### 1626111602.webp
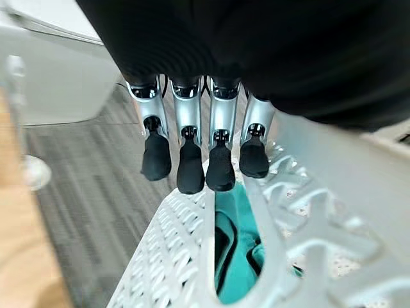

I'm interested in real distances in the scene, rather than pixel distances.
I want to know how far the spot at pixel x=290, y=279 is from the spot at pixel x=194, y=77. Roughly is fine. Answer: around 95 mm
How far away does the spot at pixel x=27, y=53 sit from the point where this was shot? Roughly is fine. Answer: around 489 mm
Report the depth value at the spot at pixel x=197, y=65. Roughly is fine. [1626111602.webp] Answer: around 67 mm
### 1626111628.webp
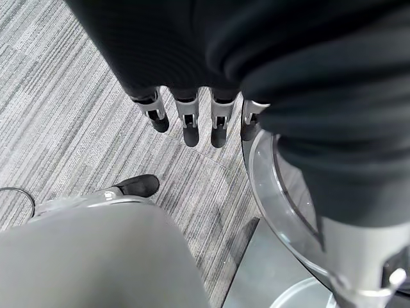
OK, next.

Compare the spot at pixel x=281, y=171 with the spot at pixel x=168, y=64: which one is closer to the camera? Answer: the spot at pixel x=168, y=64
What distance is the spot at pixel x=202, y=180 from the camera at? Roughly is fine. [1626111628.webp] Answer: around 645 mm
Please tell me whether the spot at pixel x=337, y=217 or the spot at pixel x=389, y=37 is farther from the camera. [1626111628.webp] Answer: the spot at pixel x=337, y=217
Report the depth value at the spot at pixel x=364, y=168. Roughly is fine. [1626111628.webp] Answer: around 53 mm
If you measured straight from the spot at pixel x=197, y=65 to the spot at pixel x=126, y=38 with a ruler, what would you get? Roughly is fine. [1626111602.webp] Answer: around 23 mm
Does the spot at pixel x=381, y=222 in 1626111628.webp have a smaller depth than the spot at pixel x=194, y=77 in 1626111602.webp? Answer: yes
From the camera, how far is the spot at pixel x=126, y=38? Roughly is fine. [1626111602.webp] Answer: around 60 mm
